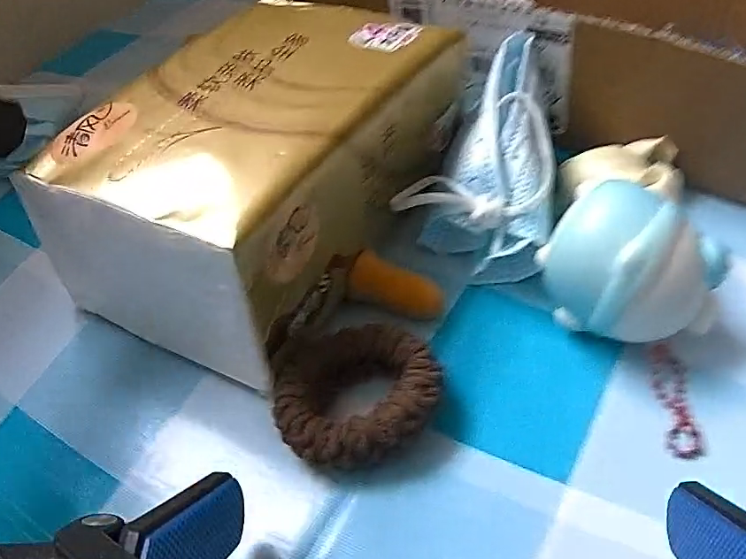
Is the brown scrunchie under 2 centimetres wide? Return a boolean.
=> False
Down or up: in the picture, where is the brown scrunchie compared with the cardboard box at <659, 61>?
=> down
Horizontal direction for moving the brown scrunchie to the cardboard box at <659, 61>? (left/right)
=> right
